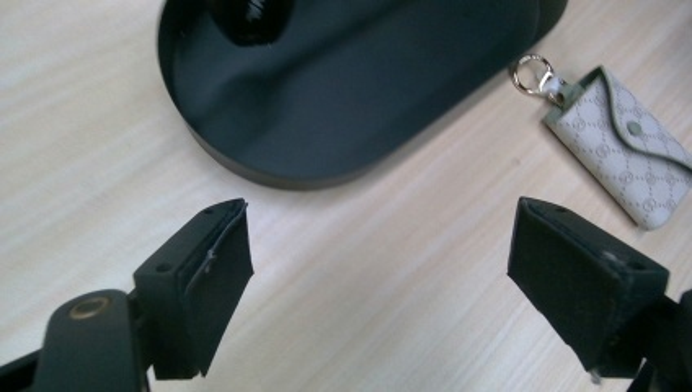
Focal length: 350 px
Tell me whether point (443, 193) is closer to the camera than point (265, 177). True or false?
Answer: False.
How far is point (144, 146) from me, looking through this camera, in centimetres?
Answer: 19.5 centimeters from the camera.
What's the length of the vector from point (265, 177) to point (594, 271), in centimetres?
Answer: 15.6 centimeters or so.
